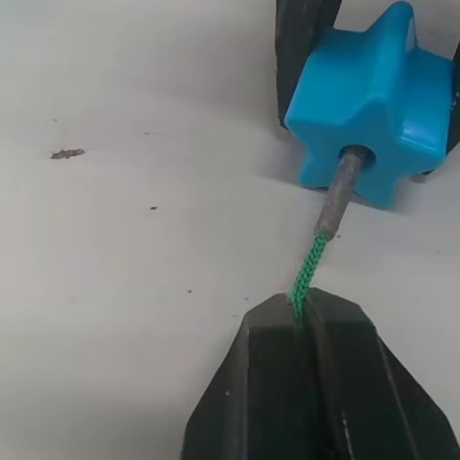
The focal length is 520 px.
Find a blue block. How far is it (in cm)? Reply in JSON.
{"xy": [374, 93], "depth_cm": 9.2}
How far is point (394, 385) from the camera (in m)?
0.068
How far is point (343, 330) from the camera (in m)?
0.078
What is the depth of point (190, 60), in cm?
13.4
